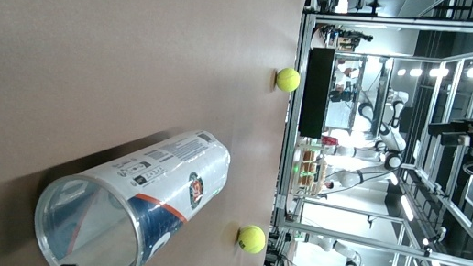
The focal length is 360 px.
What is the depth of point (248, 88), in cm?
71.3
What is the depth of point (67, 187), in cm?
23.3
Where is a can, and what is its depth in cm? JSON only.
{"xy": [140, 204], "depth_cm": 21.8}
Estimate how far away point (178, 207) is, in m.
0.259
